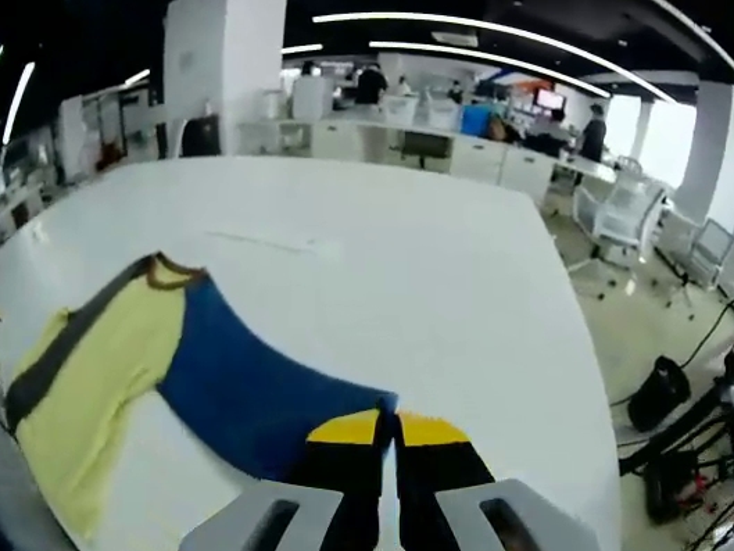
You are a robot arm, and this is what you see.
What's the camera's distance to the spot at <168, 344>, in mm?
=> 307 mm
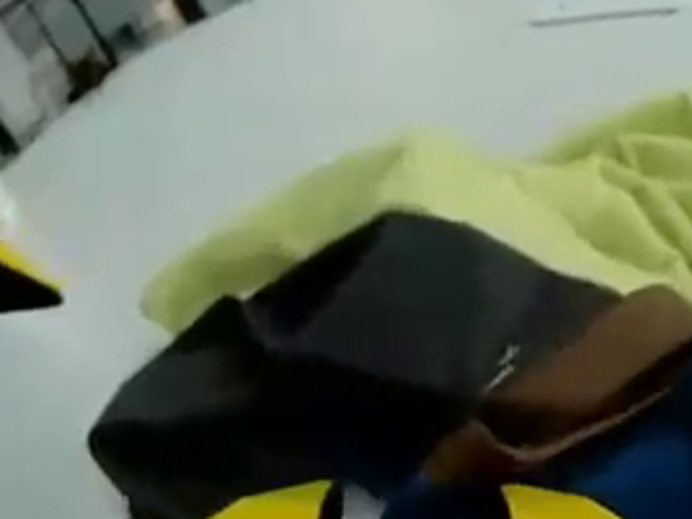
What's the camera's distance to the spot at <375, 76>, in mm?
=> 463 mm
